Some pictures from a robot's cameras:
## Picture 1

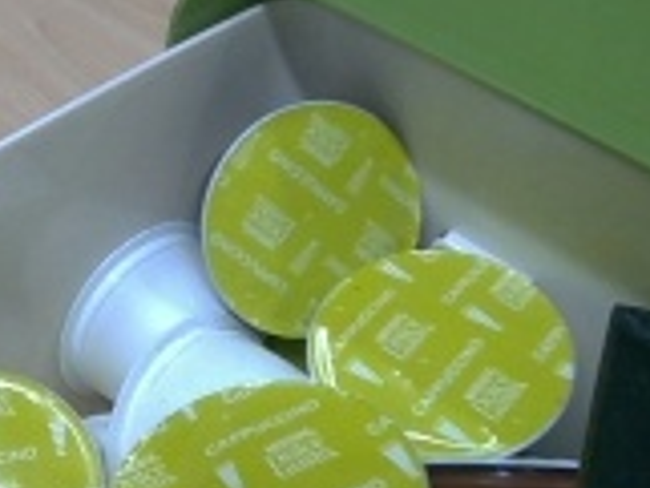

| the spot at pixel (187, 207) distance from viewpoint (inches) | 8.4 |
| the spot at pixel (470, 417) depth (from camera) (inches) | 7.0 |
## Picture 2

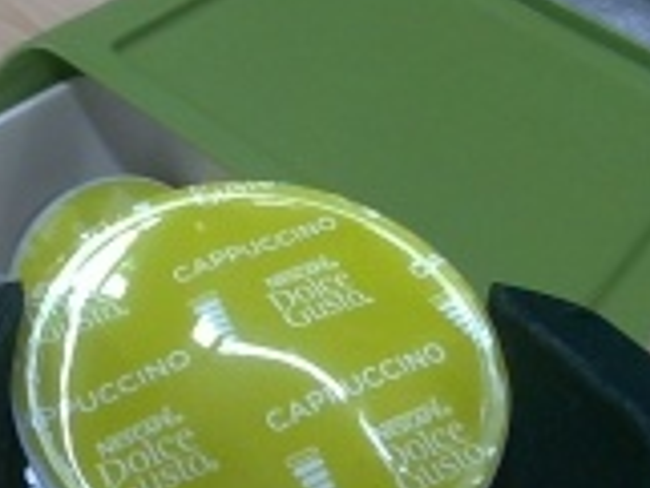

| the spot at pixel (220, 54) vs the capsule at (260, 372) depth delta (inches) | 5.0 |
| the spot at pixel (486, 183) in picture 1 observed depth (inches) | 7.8 |
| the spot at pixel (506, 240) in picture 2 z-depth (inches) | 7.4 |
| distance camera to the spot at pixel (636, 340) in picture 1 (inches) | 3.7 |
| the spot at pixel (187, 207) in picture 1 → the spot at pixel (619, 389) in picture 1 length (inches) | 5.3 |
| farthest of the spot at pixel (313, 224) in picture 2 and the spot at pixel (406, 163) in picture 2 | spot at pixel (406, 163) in picture 2 |
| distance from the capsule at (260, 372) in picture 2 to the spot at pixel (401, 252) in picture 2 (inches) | 0.8 |
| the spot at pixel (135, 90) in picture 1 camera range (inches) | 7.1 |
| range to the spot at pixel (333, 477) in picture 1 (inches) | 5.6 |
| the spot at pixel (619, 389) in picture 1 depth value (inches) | 3.8 |
